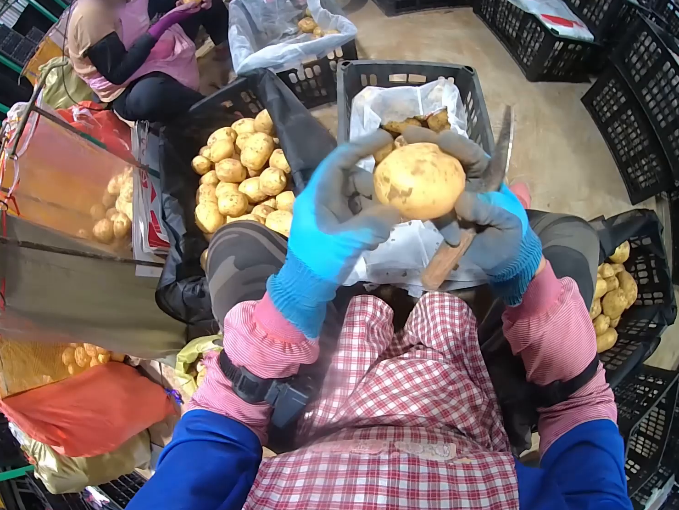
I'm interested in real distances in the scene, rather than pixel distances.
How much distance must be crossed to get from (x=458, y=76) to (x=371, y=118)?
247mm

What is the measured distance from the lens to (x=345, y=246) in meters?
0.220

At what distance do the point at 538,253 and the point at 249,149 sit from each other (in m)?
0.624

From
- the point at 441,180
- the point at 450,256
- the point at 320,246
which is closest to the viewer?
the point at 441,180

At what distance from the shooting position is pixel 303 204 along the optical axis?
0.236m

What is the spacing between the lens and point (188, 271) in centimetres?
55.0

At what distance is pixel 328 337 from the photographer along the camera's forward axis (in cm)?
38.3

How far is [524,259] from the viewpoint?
23.2cm

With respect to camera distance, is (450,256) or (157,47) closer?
(450,256)

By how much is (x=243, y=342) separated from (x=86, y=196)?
86.7cm

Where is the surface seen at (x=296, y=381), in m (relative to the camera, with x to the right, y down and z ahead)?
(-0.046, 0.136, 0.279)

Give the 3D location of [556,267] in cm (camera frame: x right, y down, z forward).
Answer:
(27.5, 1.7, 28.0)

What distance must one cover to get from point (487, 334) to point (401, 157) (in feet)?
0.980

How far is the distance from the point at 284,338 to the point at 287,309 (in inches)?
1.57

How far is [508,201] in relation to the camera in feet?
0.688

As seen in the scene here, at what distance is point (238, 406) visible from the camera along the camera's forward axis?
270 millimetres

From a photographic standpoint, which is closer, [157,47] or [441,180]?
[441,180]

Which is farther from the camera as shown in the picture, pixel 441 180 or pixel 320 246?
pixel 320 246

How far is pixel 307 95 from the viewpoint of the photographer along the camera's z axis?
0.788 metres

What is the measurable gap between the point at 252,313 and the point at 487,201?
0.803 ft

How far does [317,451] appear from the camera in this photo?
0.221 m

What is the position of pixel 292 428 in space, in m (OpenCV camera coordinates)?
(-0.064, 0.242, 0.337)

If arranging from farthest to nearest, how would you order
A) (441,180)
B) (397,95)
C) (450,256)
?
(397,95) → (450,256) → (441,180)
